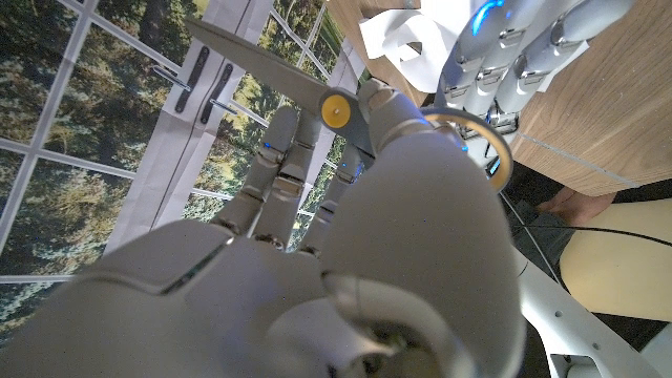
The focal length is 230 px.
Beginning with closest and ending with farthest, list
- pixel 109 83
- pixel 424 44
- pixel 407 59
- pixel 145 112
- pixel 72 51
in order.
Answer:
pixel 72 51 → pixel 109 83 → pixel 145 112 → pixel 424 44 → pixel 407 59

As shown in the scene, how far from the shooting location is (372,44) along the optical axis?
0.518m

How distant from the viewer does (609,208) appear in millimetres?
1353

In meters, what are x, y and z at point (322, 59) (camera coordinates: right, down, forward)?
(-0.047, -0.348, 0.639)

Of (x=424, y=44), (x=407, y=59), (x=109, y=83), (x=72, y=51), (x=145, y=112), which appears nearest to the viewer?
(x=72, y=51)

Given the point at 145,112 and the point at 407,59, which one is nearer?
the point at 145,112

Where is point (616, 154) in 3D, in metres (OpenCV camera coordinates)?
(0.507, -0.071, 0.428)

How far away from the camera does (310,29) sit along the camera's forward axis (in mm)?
575

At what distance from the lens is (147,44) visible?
0.379m

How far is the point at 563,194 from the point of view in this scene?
1499mm

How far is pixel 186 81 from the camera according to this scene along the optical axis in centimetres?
43.3

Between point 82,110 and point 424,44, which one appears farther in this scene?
point 424,44

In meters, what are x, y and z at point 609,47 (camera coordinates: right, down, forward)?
(0.307, -0.157, 0.266)

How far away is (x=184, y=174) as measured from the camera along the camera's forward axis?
48.9 cm

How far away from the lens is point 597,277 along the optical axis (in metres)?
1.451

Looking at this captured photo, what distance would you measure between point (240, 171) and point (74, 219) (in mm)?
292

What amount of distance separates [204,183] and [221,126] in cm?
12.4

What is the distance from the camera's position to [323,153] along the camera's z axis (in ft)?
2.653

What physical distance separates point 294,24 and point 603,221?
1892mm

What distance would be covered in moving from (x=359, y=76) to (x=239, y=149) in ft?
1.562

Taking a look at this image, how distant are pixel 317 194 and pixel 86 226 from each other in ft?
1.962

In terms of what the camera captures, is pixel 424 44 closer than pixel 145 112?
No

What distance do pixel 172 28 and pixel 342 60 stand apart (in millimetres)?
440
